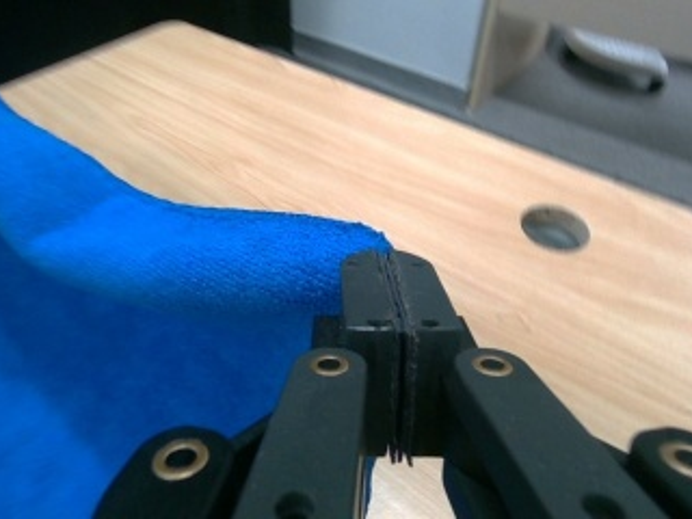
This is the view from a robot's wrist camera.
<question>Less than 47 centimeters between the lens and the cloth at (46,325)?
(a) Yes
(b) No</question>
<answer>a</answer>
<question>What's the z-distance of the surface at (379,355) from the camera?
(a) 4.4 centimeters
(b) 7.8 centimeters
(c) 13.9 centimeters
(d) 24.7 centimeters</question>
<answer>b</answer>
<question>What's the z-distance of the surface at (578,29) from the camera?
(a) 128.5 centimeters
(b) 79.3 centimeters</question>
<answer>a</answer>
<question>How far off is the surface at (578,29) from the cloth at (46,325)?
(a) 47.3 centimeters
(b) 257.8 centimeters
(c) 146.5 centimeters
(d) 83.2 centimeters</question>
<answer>c</answer>
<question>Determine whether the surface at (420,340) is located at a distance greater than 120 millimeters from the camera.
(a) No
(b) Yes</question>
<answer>a</answer>
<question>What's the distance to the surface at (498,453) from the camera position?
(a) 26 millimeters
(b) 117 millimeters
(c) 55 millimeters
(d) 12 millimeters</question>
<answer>c</answer>
